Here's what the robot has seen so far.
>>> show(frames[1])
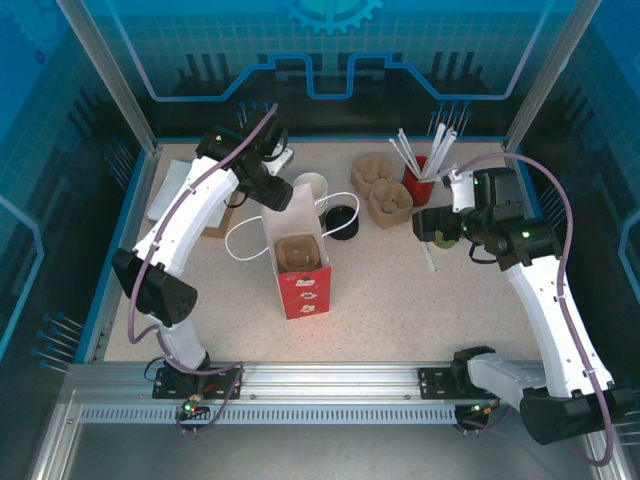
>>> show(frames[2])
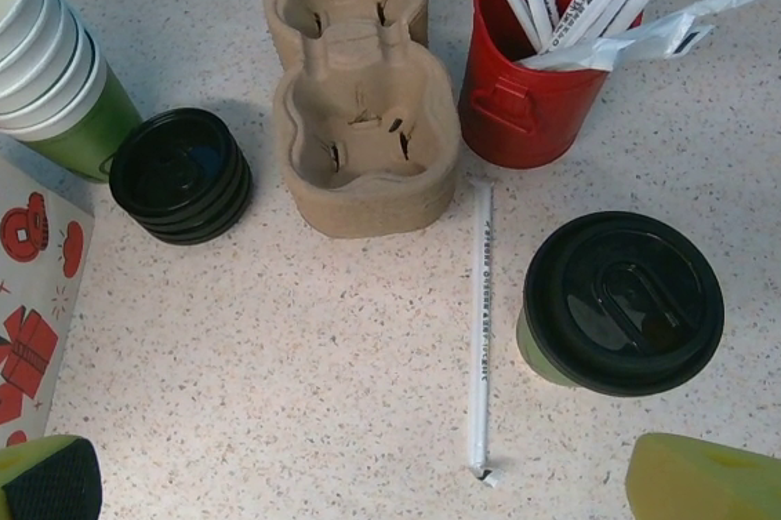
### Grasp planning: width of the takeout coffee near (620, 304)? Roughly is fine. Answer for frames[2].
Approx. 88mm.

